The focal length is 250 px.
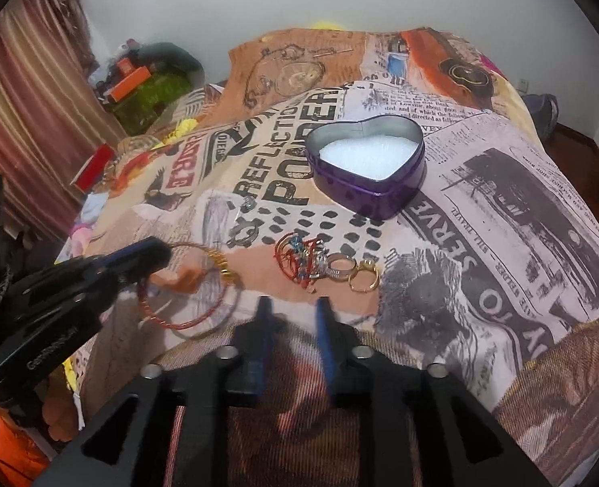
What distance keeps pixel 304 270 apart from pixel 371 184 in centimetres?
6.9

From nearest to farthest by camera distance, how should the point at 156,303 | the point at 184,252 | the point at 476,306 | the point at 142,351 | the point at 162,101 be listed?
the point at 476,306 → the point at 142,351 → the point at 156,303 → the point at 184,252 → the point at 162,101

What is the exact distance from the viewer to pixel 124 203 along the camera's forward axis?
0.305 meters

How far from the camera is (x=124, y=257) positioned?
0.120 m

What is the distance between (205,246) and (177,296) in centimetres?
4.7

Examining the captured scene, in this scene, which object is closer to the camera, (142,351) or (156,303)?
(142,351)

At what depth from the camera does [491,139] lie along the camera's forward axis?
182mm

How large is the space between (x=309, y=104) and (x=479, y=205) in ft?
0.742

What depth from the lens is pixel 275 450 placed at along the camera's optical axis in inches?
2.71

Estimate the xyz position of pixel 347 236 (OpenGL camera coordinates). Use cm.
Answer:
(3.3, 0.5, -16.7)

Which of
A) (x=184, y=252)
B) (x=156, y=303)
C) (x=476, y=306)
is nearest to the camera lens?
(x=476, y=306)

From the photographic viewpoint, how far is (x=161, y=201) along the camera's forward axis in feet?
0.899

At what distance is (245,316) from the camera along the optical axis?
13.4 cm

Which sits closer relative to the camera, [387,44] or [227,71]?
[387,44]

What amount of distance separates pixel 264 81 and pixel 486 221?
0.572 m

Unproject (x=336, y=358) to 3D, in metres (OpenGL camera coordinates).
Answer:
(0.012, -0.037, -0.074)

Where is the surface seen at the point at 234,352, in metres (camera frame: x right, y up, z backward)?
(-0.020, -0.035, -0.072)

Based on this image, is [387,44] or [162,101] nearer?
[387,44]

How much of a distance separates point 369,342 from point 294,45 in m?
0.696

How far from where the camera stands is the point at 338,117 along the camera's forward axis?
0.256 m

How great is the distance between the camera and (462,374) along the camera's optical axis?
7.6cm

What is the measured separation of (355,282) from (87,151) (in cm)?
196.3

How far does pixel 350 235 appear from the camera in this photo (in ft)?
0.548
